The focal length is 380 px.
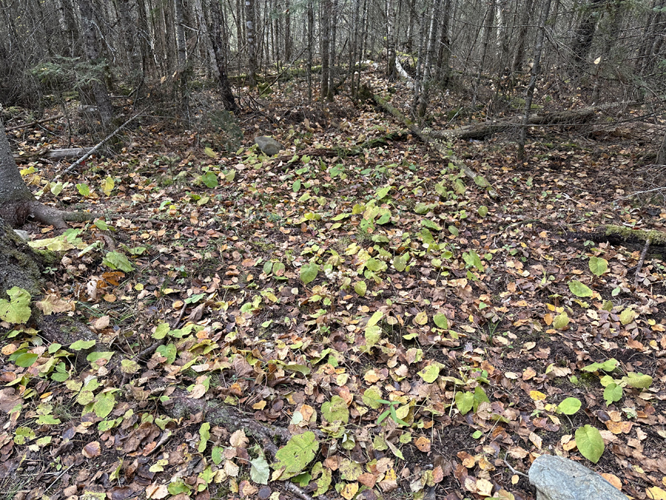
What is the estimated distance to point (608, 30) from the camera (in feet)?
21.5

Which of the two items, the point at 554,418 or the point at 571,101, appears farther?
the point at 571,101

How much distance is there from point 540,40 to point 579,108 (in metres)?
2.38

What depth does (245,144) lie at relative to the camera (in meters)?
7.73

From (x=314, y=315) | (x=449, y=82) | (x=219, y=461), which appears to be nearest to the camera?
(x=219, y=461)

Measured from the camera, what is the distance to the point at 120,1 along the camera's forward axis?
8547 millimetres

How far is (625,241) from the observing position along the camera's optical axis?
4523mm

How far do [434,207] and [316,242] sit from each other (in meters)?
1.83

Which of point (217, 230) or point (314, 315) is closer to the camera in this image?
point (314, 315)

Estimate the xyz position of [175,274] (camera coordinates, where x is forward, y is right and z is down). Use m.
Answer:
(3.85, -1.58, 0.24)

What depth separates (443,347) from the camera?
3.25 metres

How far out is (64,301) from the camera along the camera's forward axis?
313cm

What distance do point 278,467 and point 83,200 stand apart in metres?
4.68

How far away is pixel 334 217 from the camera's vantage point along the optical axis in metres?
5.18

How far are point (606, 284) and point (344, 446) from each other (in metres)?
3.29

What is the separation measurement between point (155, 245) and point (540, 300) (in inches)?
160

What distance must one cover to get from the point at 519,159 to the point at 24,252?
23.5 ft

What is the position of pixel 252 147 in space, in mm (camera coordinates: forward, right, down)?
(7340, -1533, -1950)

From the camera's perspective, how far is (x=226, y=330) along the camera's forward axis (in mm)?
3305

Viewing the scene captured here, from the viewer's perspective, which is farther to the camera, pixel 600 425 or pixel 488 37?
pixel 488 37

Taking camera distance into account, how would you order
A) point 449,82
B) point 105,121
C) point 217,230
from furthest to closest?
point 449,82, point 105,121, point 217,230

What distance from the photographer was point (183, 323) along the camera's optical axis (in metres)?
3.34

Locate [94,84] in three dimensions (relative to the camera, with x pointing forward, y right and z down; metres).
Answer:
(6.48, -4.02, -2.79)
